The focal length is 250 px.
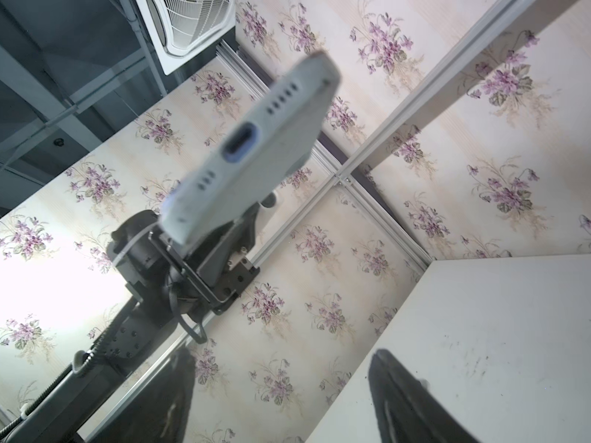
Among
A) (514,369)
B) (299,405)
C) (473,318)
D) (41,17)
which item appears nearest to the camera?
(514,369)

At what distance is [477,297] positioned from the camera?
560 mm

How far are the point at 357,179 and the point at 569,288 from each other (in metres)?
0.522

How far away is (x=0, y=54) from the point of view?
1.432m

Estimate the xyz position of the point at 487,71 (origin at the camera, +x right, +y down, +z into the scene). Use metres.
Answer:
(0.317, -0.236, 0.436)

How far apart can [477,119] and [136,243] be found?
605 mm

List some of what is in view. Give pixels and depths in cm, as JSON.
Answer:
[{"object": "pale blue-grey soft phone case", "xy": [285, 114], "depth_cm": 6.8}]

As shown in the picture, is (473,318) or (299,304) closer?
(473,318)

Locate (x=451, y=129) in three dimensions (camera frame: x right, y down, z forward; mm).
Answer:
(322, -182, 542)

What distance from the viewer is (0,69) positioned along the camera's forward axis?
4.851ft

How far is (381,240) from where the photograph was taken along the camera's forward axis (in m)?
0.840

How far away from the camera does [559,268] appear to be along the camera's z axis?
1.549ft

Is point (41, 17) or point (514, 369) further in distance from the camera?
point (41, 17)

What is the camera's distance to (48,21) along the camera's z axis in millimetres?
1880

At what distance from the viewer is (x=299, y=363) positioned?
28.26 inches

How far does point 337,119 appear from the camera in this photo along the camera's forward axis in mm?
763

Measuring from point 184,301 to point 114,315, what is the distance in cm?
52.6

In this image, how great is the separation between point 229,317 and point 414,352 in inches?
18.41
